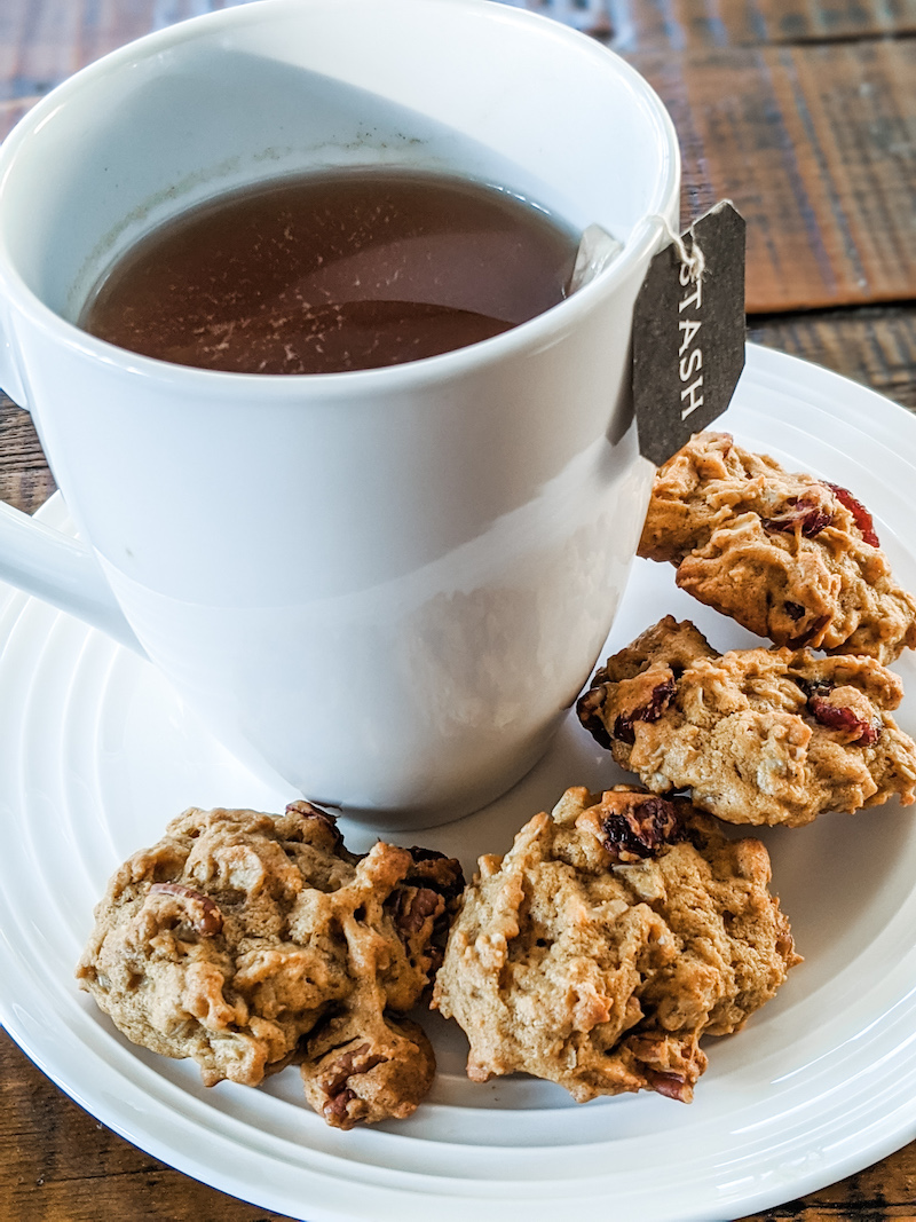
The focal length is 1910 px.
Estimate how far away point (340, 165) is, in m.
0.32
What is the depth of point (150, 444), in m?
0.24
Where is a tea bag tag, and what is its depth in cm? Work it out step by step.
Position in the image: (689, 333)
Endpoints: (657, 466), (720, 202)
Span in the image = √((720 − 657)² + (466 − 202)²) = 271 px
Physical span ≈ 3.7 cm
Depth = focal length × physical span / span in the image = 1910 × 3.7 / 271 = 26.1 cm
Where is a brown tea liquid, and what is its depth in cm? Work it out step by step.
Position in the image: (332, 275)
Endpoints: (87, 305), (574, 246)
Span in the image = √((574 − 87)² + (305 − 246)²) = 491 px
Physical span ≈ 7.4 cm
Depth = focal length × physical span / span in the image = 1910 × 7.4 / 491 = 28.8 cm
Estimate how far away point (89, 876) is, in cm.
30.2
